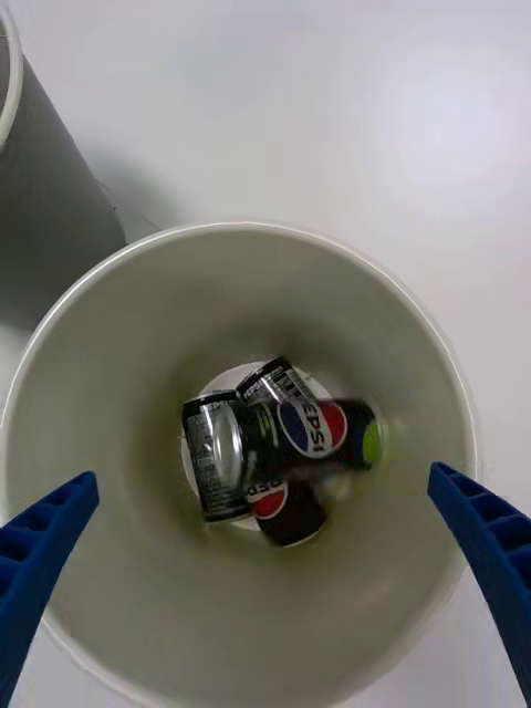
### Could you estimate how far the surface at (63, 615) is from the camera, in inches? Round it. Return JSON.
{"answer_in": 7}

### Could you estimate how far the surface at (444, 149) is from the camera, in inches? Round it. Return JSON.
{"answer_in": 17}

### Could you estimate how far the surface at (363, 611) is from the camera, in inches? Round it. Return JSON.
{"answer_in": 8}

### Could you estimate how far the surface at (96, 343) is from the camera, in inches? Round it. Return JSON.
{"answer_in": 9}

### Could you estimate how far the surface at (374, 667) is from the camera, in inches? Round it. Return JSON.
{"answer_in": 6}

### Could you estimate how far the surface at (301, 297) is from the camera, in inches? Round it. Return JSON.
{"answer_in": 10}

